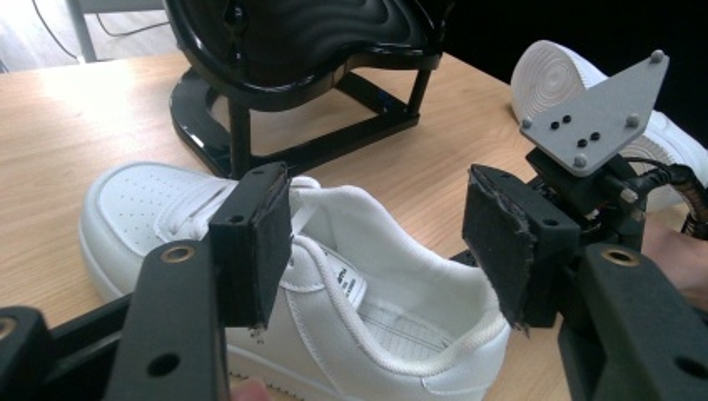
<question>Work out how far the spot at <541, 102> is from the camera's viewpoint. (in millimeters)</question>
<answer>~486 millimeters.</answer>
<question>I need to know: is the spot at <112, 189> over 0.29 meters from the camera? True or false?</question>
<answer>False.</answer>
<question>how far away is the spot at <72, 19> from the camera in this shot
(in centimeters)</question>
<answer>~137.3 centimeters.</answer>
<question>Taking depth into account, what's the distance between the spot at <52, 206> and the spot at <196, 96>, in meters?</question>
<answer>~0.182 meters.</answer>
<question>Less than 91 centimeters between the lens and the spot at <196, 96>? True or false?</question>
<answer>True.</answer>
